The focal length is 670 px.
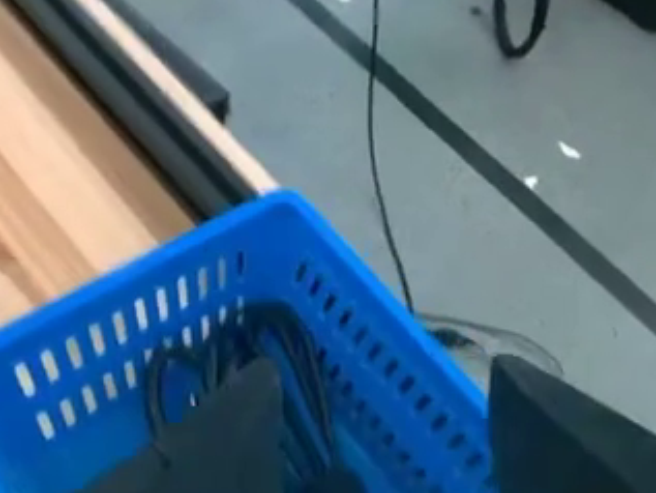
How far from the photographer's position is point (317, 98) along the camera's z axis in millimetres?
1590

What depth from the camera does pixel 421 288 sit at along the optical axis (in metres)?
1.335

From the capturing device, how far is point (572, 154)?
5.407 feet

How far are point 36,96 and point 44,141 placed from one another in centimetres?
2.6

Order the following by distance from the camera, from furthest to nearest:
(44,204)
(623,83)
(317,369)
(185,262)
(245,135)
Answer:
(623,83), (245,135), (44,204), (317,369), (185,262)

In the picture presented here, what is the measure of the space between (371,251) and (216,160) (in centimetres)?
111.4

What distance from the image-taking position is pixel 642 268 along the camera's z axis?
148.2 cm

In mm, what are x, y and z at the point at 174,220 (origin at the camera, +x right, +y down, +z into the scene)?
(-60, -10, 263)

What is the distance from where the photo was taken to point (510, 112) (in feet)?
5.562

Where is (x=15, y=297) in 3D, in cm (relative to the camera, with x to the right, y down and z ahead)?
(-10.8, 1.8, 23.1)

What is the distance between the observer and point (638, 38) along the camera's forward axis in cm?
201.5

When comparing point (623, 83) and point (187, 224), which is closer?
point (187, 224)

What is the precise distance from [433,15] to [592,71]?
0.467 meters

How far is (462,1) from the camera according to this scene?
6.368 ft

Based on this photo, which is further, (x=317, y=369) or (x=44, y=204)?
(x=44, y=204)

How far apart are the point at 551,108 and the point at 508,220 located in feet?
1.406

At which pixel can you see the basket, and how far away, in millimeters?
(102, 359), 192 millimeters

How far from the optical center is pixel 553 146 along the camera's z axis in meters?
1.654
